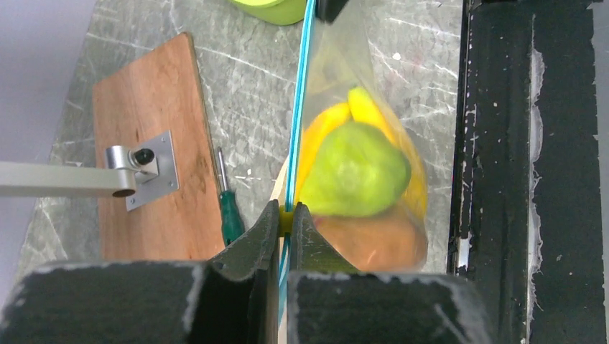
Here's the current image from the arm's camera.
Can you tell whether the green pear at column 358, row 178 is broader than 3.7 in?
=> no
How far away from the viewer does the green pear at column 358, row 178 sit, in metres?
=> The depth is 0.210 m.
